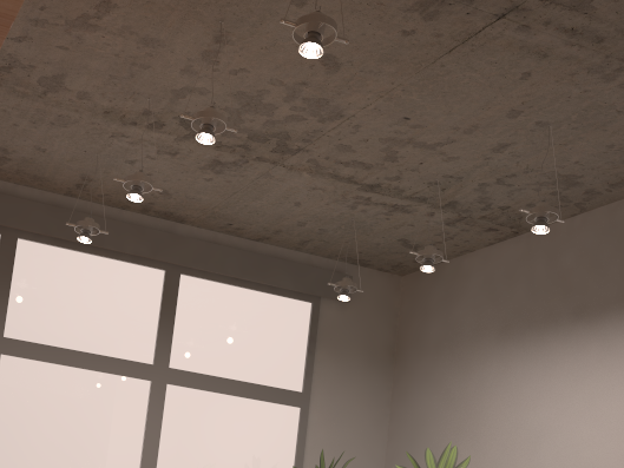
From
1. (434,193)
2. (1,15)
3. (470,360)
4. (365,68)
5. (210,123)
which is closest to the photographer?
(1,15)

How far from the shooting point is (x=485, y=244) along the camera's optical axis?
20.9 feet

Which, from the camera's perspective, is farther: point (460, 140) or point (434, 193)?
point (434, 193)

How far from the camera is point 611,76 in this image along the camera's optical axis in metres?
4.28

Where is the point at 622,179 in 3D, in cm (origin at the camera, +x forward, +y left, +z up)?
(525, -146, 24)

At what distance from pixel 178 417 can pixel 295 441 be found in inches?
31.6

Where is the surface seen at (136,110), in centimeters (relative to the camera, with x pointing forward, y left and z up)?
(492, 81, 57)

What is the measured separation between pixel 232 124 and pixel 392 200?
3.88 ft

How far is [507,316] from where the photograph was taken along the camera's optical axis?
19.9ft

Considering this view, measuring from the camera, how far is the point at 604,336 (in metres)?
5.33

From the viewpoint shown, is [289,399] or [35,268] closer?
[35,268]

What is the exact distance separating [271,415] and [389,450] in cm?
86

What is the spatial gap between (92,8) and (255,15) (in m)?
0.62

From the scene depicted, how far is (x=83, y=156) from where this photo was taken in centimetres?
553

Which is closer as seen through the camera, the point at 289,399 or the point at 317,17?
the point at 317,17

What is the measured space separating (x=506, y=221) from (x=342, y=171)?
106 cm

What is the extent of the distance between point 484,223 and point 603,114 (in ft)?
4.88

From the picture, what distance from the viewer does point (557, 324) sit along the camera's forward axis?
566 cm

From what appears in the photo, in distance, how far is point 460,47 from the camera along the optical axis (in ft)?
13.6

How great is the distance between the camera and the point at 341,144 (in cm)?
511

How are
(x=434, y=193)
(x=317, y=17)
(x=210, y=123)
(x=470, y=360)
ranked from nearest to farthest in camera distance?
(x=317, y=17), (x=210, y=123), (x=434, y=193), (x=470, y=360)

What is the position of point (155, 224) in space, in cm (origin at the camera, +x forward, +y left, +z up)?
(641, 96, 6)

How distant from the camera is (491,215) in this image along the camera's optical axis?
5.87 metres
